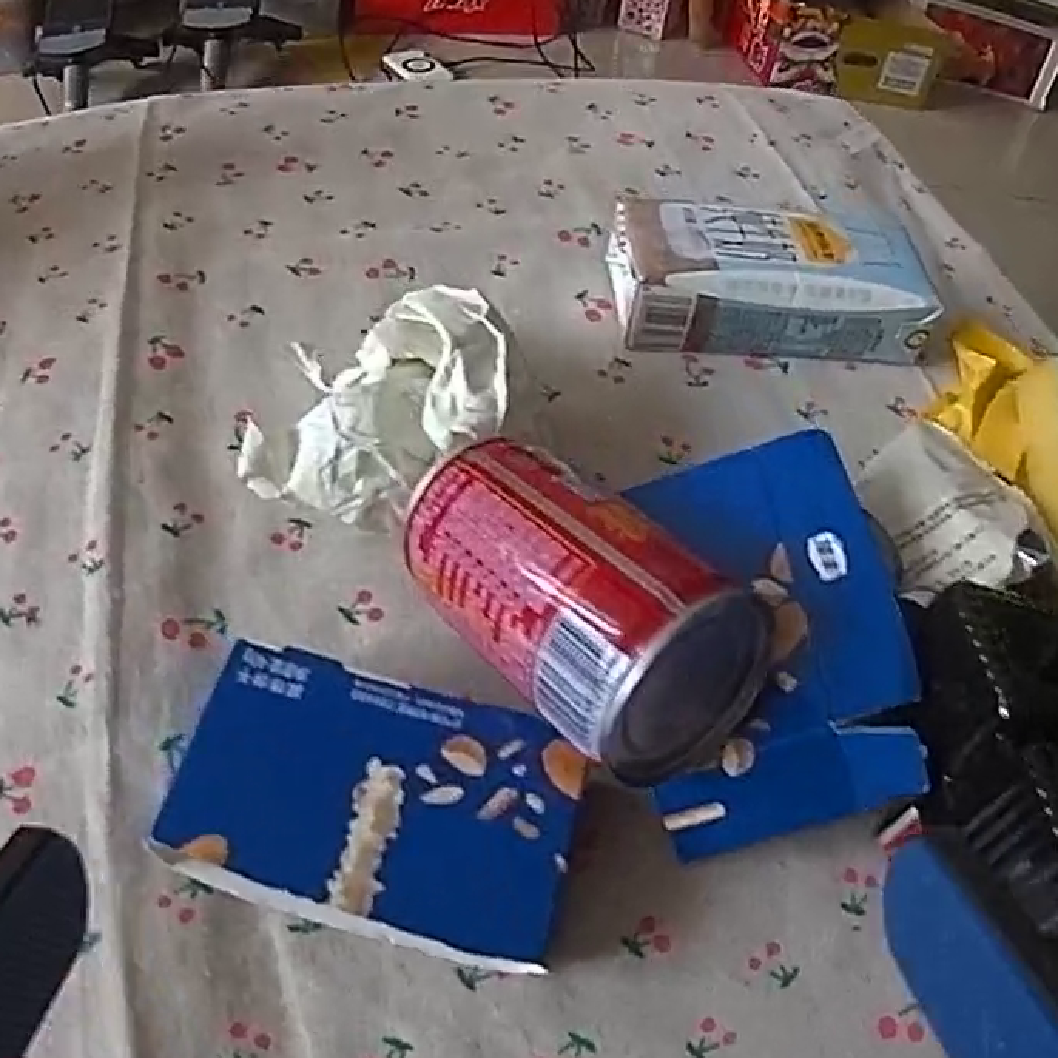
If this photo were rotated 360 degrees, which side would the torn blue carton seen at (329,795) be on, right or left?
left
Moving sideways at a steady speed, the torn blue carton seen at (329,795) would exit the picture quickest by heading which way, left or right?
left
